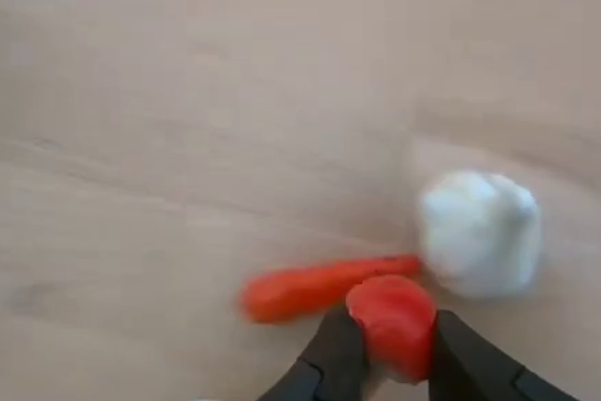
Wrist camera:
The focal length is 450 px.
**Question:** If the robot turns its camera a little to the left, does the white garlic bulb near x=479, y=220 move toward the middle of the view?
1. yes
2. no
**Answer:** 2. no

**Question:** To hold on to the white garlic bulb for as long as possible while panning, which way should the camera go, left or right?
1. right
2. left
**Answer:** 1. right

